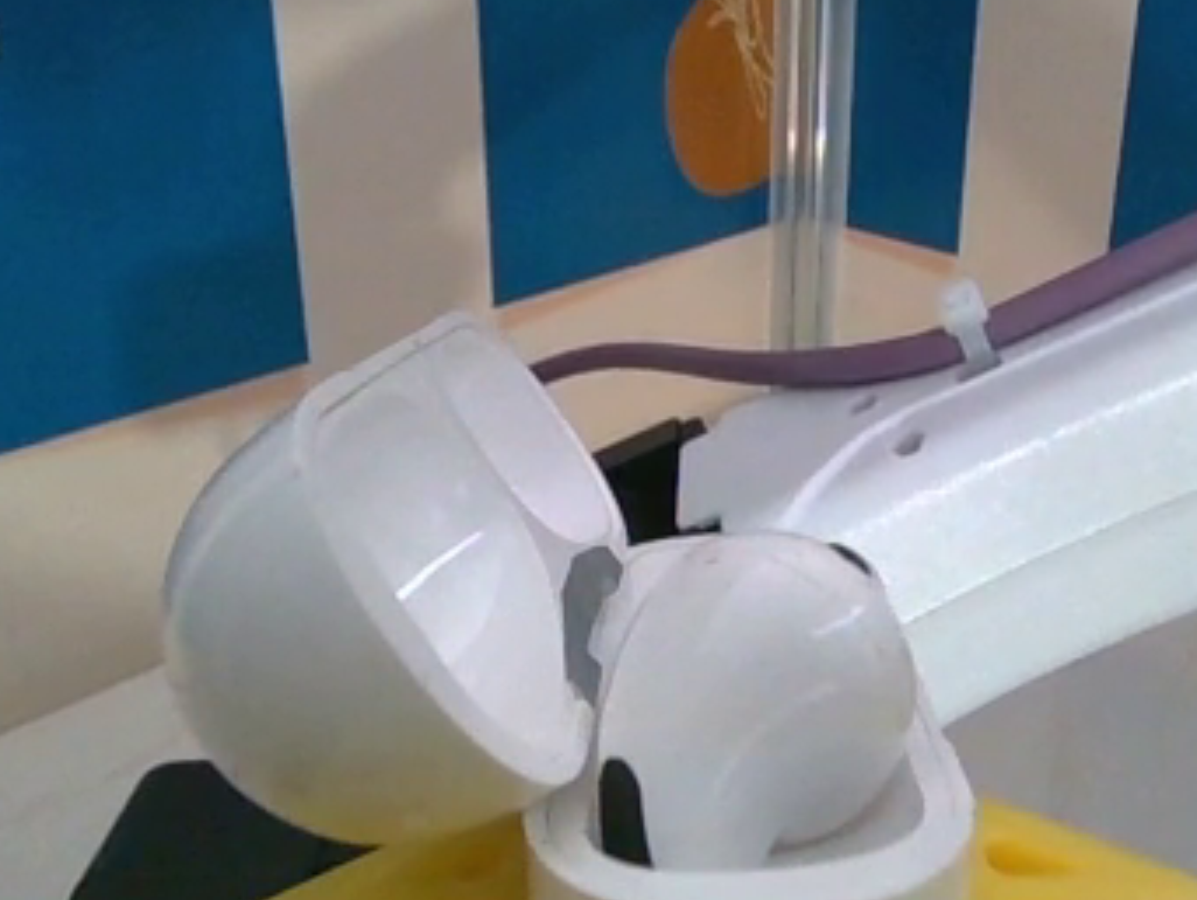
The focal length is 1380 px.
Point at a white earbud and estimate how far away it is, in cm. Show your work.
Pixel: (757, 677)
Edges: (601, 705), (916, 697)
Size in the image = √((916 − 601)² + (705 − 697)²) = 315 px
Real size ≈ 1.5 cm
Distance = focal length × real size / size in the image = 1380 × 1.5 / 315 = 6.6 cm
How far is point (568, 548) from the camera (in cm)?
7.7
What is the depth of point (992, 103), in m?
0.894
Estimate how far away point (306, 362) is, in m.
0.743
